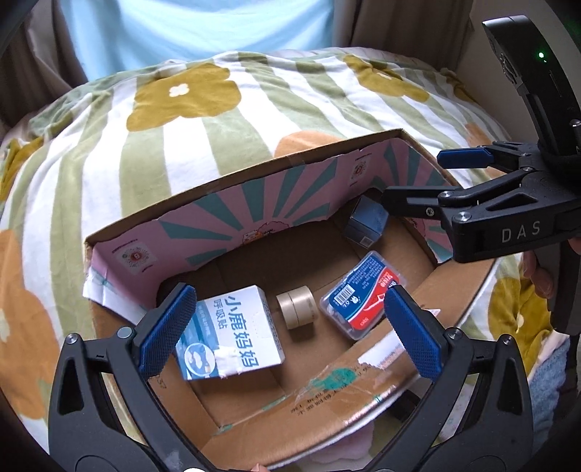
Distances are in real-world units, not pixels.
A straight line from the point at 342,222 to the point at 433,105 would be 0.514 m long.
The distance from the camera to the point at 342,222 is 0.252 m.
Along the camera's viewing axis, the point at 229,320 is 0.158 m out.
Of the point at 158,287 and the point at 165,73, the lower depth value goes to the point at 158,287.
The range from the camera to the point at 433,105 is 0.467 m.
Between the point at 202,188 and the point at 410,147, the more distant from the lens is the point at 410,147.
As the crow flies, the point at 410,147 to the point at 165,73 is 0.572 m.
